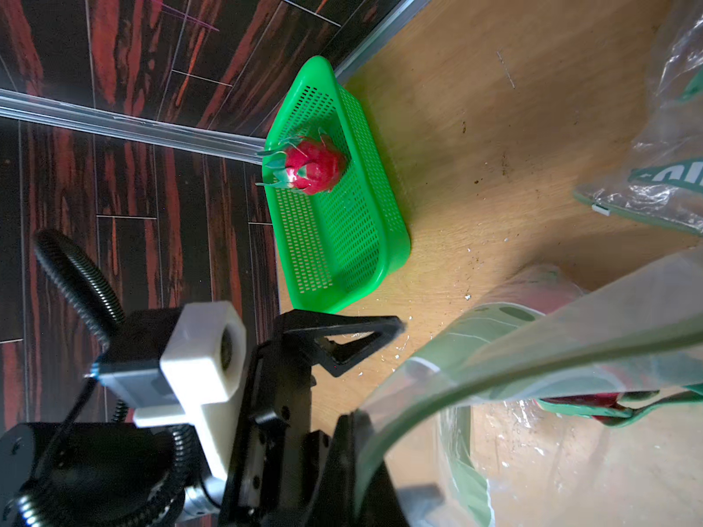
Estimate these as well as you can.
(1) please estimate depth for point (x=7, y=149)
(in mm) A rough figure will do.
Solution: 563
(2) what is distance of point (x=595, y=127) to the camera
(in mm) A rough figure will do.
Solution: 284
(3) how far is it point (x=52, y=484) to point (x=164, y=41)
(in mm) A rough figure will do.
Solution: 576
(4) what is distance of point (x=164, y=41) to the camera
(in mm) A rough figure will do.
Solution: 471
(5) Give me the depth of point (x=52, y=484). (in mm) A rough figure will do.
Solution: 129
(6) What distance separates point (x=217, y=337) from the camera, in mm? A rough figure will do.
Solution: 117
(7) Taking 100 millimetres as the threshold, is point (x=577, y=225) beyond it from the camera? Reply YES or NO.
Solution: YES.
(8) Distance of point (x=650, y=201) from the lens, in mm? A rough figure will do.
Solution: 242
